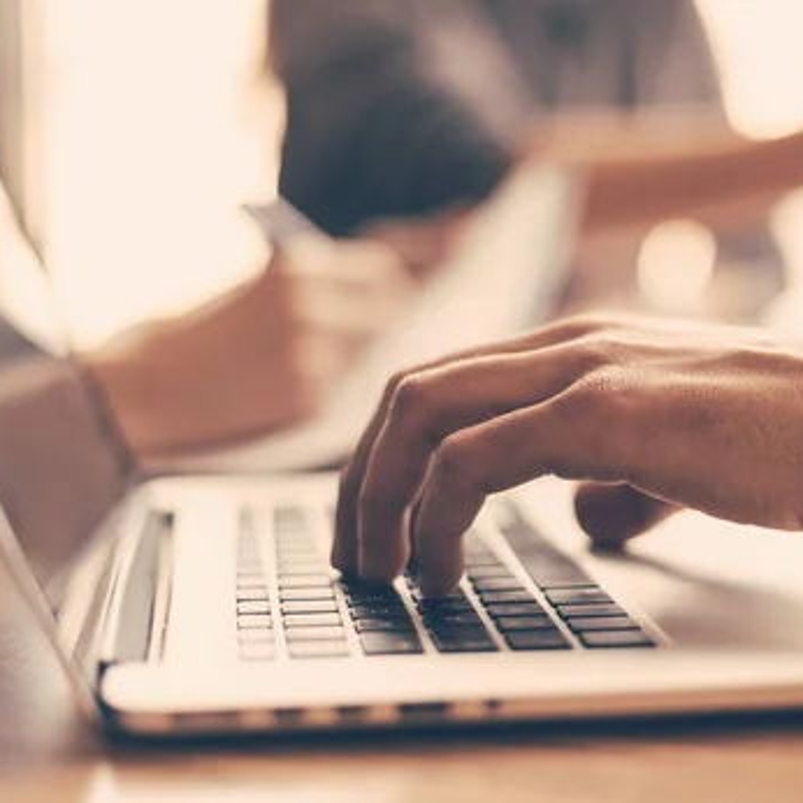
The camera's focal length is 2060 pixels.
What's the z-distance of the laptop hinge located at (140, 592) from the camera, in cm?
55.8 centimeters.
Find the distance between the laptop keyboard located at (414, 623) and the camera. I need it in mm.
528 millimeters.
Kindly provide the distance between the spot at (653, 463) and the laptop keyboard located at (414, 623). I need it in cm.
7.9 centimeters.
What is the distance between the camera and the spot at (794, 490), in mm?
538 millimeters.
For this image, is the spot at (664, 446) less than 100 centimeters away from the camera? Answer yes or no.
Yes.
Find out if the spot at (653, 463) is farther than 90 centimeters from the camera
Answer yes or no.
No.
